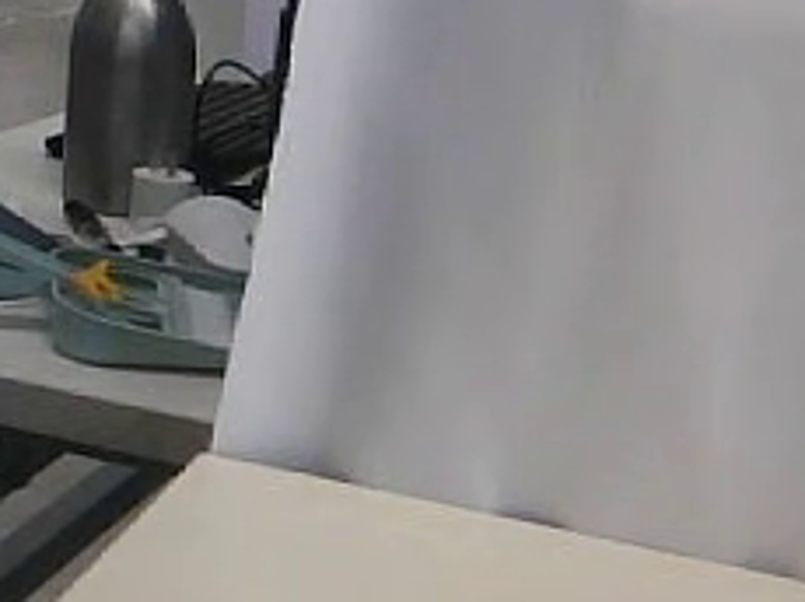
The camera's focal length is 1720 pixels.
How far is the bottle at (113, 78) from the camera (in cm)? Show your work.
Actual size ~ 8.4 cm
Edges: (68, 75), (197, 84)
Size in the image = sqrt((197 - 68)**2 + (84 - 75)**2) = 129 px
Distance from the camera = focal length * actual size / size in the image = 1720 * 8.4 / 129 = 112.0 cm
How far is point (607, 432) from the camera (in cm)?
73.4
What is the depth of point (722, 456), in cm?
72.2
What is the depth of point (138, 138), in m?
1.160
